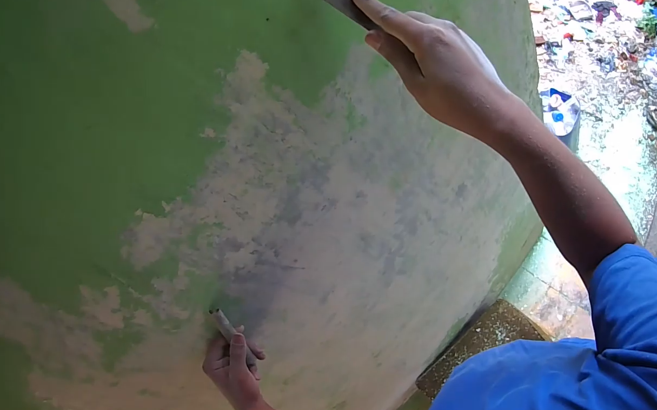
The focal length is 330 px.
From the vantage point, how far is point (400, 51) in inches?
9.65

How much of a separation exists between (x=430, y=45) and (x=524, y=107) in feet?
0.309

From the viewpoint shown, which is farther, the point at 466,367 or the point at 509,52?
the point at 509,52

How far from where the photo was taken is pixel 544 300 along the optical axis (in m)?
1.381

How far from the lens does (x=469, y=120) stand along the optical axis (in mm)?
234

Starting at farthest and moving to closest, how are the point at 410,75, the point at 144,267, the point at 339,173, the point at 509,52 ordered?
the point at 509,52 → the point at 339,173 → the point at 144,267 → the point at 410,75

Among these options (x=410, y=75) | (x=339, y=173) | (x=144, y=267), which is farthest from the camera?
(x=339, y=173)

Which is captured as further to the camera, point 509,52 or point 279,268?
point 509,52

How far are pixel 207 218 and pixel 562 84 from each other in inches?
93.17

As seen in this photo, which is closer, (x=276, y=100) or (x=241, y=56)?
(x=241, y=56)

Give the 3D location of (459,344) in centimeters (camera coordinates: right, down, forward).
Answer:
(54.7, 60.9, 125.6)

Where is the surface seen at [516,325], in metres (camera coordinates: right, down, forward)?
(0.772, 0.518, 1.163)

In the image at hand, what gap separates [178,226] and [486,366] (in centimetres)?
42.0

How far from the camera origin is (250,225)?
359 mm

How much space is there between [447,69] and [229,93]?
0.598 feet

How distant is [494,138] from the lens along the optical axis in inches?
9.28

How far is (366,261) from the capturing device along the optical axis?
21.25 inches

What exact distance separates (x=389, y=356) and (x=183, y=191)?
79.4cm

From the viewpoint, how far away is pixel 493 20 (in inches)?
16.39

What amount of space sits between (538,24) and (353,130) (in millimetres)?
2735

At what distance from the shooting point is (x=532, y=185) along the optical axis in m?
0.261

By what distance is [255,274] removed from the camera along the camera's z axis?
0.402 m

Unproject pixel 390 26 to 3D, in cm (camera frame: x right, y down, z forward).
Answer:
(4.7, -14.3, 23.6)
